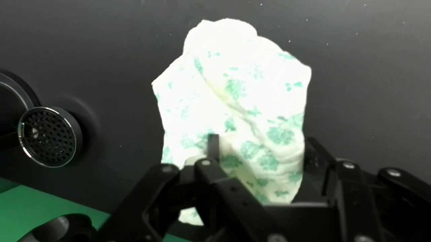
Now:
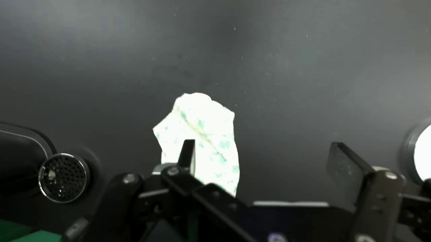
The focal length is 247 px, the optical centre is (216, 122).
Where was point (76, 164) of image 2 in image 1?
[61, 121]
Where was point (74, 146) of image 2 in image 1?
[62, 94]
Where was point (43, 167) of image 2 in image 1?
[21, 123]
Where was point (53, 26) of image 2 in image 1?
out of view
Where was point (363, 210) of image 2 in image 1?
on the gripper
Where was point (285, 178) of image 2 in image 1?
[349, 155]
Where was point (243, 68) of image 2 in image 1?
out of view
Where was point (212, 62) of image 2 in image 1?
out of view
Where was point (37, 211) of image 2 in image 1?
[30, 170]
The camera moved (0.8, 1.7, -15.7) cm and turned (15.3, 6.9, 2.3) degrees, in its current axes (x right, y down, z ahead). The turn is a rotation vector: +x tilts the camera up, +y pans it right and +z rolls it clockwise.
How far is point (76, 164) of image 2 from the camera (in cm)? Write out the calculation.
Same point in image 1: (61, 121)
Lens distortion: small
Corrected for the turn = (61, 121) rotated by (-15.3, -6.9, -2.3) degrees = (10, 200)
Shift in x = 10 - 76 = -66 px
Pixels from centre = 10 - 216 = -206 px
Depth = (focal length * move right - pixels from centre * move ahead) / shift = (247 * 0.8 - (-206) * (-15.7)) / (-66) = (197.6 - 3234.2) / (-66) = -3036.6 / (-66) = 46.0 cm
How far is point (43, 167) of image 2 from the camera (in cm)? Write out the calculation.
Same point in image 1: (21, 123)
Lens distortion: small
Corrected for the turn = (21, 123) rotated by (-15.3, -6.9, -2.3) degrees = (-42, 205)
Shift in x = -42 - 43 = -85 px
Pixels from centre = -42 - 216 = -258 px
Depth = (focal length * move right - pixels from centre * move ahead) / shift = (247 * 0.8 - (-258) * (-15.7)) / (-85) = (197.6 - 4050.6) / (-85) = -3853 / (-85) = 45.3 cm
